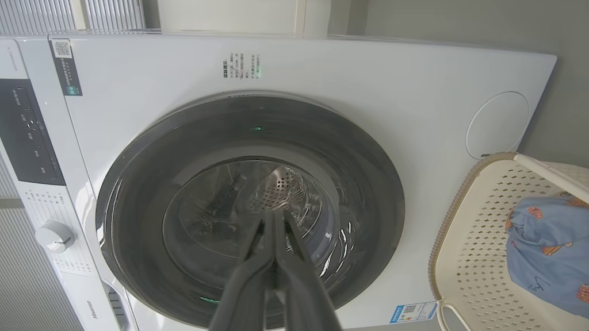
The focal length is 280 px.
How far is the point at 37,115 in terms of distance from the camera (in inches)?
13.43

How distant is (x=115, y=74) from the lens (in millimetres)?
338

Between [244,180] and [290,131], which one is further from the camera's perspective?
[244,180]

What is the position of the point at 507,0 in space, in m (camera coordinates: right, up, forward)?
(0.374, 0.291, 0.549)

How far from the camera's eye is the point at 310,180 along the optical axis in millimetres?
446

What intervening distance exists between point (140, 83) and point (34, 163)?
0.670 ft

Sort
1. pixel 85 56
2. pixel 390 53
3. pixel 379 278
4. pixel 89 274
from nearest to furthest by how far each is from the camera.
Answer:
pixel 85 56, pixel 390 53, pixel 89 274, pixel 379 278

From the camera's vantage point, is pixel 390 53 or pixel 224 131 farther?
pixel 390 53

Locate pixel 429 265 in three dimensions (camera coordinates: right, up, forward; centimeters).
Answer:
(23.9, -17.8, 50.8)

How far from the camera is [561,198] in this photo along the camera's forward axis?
1.196 feet

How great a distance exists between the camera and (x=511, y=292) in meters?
0.495

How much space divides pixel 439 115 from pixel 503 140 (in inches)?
5.12

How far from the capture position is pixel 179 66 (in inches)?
13.74

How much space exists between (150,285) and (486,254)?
58.1cm

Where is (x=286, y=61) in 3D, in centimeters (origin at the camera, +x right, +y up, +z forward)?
(-1.1, 12.9, 37.0)

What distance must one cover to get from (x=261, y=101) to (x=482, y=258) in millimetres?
470

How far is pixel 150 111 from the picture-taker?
14.26 inches

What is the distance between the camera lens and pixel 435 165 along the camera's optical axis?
472 mm

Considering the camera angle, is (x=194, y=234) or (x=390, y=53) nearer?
(x=390, y=53)

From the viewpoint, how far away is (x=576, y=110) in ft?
1.415

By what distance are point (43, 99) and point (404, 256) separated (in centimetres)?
61.9

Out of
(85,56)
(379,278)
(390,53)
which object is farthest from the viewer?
(379,278)

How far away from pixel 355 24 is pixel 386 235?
0.913m
